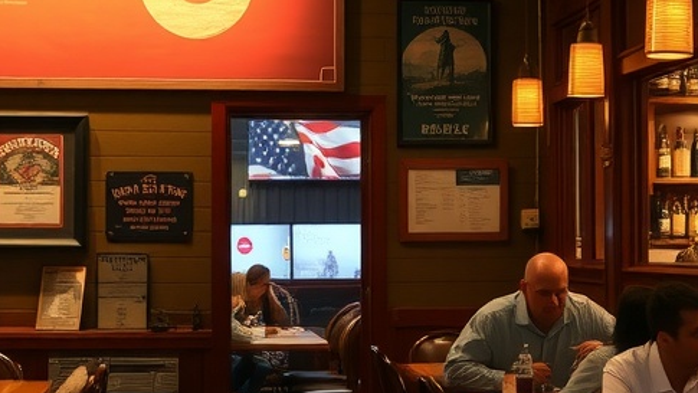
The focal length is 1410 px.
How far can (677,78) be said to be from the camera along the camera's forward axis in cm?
703

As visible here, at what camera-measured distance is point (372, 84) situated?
28.2ft

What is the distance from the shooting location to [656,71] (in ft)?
23.4

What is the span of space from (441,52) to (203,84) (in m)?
1.47

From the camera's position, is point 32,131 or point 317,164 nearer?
point 32,131

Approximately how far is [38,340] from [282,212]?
6371 millimetres

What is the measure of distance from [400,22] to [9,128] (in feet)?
7.97

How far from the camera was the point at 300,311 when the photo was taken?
14.1 meters

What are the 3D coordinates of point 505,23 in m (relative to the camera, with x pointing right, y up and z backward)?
(0.97, 1.07, -8.70)

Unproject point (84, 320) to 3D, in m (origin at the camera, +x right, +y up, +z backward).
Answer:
(-1.55, -0.72, -8.31)

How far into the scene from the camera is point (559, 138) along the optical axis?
853cm

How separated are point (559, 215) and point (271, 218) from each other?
6244mm

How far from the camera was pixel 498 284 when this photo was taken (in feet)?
28.5

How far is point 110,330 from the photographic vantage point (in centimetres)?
821

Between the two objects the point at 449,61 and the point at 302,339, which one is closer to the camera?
the point at 449,61

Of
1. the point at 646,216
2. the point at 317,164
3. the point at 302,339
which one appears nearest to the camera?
the point at 646,216

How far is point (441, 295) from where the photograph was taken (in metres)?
8.64

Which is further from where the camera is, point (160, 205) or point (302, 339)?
point (302, 339)

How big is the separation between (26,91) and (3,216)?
754mm

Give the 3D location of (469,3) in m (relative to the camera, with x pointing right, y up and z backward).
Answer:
(0.74, 1.19, -8.64)

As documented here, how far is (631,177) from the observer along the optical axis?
7420 millimetres

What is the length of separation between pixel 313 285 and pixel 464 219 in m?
5.59

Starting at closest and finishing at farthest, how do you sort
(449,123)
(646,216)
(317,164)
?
(646,216)
(449,123)
(317,164)
